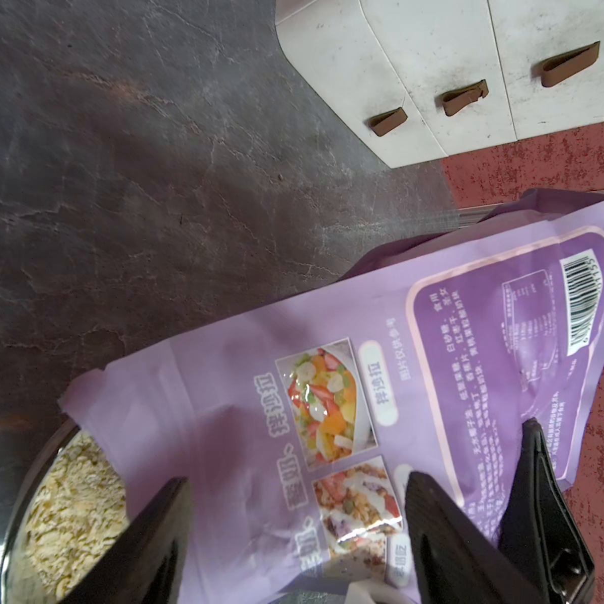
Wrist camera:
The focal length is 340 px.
Taken left-right from the claw, the soft lilac foil pouch near x=395, y=372 is located 35 mm right.
The fingertips would come level with the soft lilac foil pouch near x=395, y=372 after a forward move of 36 mm.
Looking down the gripper's axis, the fingertips are behind the white foam drawer box near x=442, y=78 by 292 mm.
Measured left/right from the fingertips, the white foam drawer box near x=442, y=78 sits 128 mm right.
